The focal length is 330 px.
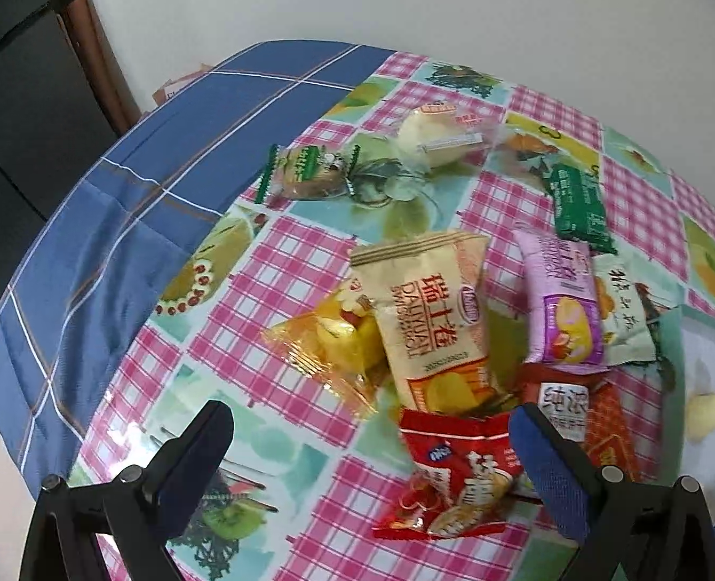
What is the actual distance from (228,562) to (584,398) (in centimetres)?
22.4

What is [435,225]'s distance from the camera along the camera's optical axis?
0.767 feet

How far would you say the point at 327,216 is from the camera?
0.240 meters

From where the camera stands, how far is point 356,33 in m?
0.404

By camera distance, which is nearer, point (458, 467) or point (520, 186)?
point (458, 467)

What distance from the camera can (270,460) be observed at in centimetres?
16.2

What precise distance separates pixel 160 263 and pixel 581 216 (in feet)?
1.094

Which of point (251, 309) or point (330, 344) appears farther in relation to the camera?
point (251, 309)

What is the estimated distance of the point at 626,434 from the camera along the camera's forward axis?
143 millimetres

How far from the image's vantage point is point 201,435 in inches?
3.10

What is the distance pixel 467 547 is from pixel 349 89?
43.5cm

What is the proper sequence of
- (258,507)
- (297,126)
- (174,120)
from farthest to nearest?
(174,120) → (297,126) → (258,507)

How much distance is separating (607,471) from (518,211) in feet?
0.737

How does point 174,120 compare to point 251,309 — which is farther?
point 174,120

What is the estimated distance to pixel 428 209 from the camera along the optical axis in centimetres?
24.1

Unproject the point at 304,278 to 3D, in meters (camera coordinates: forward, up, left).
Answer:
(0.217, 0.008, 0.035)

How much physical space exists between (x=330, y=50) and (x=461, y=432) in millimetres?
525

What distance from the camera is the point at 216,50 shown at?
0.554 m

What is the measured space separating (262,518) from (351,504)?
0.171ft

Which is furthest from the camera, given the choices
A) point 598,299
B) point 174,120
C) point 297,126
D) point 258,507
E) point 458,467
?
point 174,120

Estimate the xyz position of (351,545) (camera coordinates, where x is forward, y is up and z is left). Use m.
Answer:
(0.137, -0.136, 0.005)

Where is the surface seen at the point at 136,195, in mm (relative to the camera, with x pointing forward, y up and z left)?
(271, 101, 227)

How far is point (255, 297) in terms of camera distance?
0.695 ft
